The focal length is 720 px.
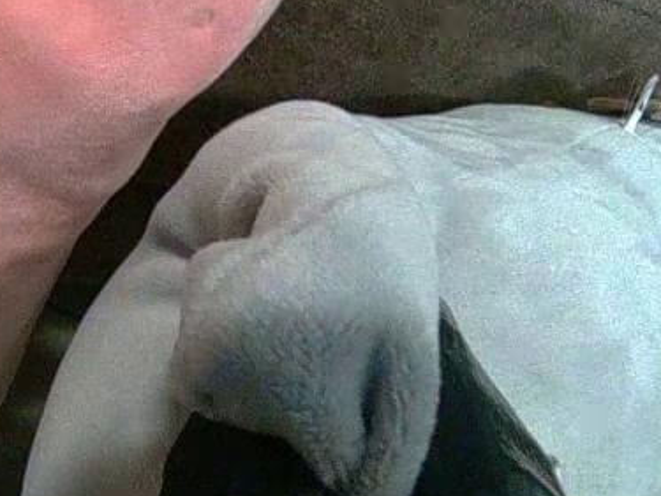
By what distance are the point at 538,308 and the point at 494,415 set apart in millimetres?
69

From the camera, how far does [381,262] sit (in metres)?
0.065

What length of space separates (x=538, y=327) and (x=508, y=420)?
65 millimetres

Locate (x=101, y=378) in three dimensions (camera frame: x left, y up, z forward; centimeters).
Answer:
(3.7, -2.1, 11.5)

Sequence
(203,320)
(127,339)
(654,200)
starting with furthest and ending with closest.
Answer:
(654,200) > (127,339) > (203,320)

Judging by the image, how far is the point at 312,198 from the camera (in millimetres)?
68

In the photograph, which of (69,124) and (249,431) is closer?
(249,431)

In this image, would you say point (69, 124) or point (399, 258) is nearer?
point (399, 258)

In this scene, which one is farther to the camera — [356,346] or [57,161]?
[57,161]

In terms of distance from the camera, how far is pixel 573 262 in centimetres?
14.6

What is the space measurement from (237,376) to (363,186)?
23 millimetres

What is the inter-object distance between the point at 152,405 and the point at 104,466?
0.015m

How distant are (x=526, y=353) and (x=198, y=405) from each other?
0.074 meters

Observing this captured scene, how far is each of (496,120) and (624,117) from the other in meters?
0.051

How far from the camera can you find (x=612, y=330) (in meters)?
0.143

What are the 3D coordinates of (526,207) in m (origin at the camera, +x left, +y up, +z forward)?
(-0.040, 0.008, 0.152)

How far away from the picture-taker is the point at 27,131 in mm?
122

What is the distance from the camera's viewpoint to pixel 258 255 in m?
0.062

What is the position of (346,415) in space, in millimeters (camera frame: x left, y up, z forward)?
(-1, -14, 61)

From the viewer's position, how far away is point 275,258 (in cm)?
6.2

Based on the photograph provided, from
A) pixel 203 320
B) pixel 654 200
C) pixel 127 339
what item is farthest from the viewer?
pixel 654 200

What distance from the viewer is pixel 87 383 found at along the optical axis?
0.118m

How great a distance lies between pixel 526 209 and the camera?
151 millimetres
